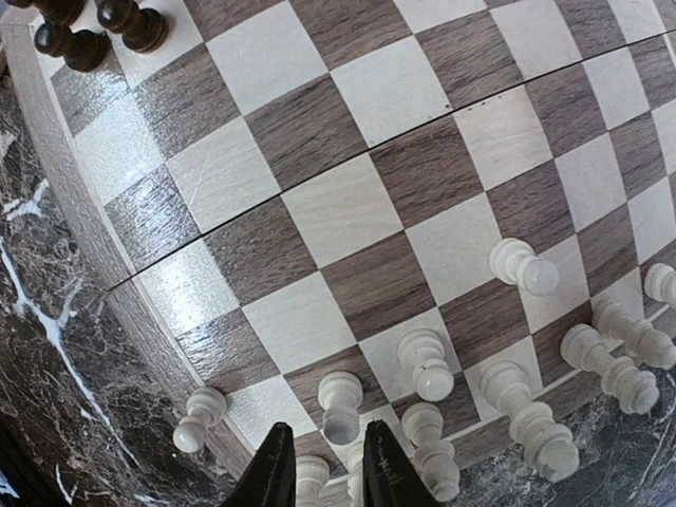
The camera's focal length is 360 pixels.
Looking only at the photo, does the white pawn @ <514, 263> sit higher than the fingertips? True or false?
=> True
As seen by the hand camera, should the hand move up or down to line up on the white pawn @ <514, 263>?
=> Up
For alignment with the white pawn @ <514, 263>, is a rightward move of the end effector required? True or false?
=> True
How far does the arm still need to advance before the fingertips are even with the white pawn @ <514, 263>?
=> About 31 mm
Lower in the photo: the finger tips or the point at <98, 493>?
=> The point at <98, 493>
